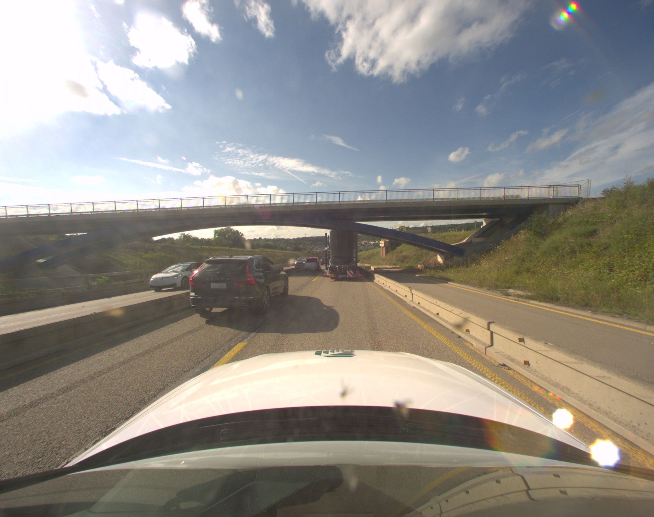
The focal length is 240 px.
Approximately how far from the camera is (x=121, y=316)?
5.37 metres

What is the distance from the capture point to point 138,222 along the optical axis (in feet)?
96.5

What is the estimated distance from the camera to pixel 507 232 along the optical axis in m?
28.2

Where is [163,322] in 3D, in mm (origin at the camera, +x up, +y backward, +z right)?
(-1410, -5358, -3672)

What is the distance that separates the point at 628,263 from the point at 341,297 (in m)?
9.53

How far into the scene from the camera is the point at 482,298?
27.9 ft

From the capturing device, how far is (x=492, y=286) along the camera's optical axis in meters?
11.3

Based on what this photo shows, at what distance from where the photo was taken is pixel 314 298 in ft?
29.8

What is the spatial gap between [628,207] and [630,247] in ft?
12.1

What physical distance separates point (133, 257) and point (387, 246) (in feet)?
191

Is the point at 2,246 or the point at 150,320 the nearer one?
the point at 150,320

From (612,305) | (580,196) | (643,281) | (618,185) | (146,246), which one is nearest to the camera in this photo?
(612,305)

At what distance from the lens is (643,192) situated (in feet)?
38.0

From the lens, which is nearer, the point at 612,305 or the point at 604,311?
the point at 604,311

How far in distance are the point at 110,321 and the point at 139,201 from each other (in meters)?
28.0

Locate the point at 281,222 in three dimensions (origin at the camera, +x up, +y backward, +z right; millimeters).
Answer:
(4236, -30579, -6198)

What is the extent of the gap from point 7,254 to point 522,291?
60.4 metres

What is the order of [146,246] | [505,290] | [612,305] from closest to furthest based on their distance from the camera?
[612,305] → [505,290] → [146,246]

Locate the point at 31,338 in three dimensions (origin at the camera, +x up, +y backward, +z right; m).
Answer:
(-1.23, -3.78, -4.63)

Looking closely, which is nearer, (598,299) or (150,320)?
(150,320)

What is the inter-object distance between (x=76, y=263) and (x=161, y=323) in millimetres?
54149

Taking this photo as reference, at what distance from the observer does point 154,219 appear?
95.7ft

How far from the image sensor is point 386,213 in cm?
2841
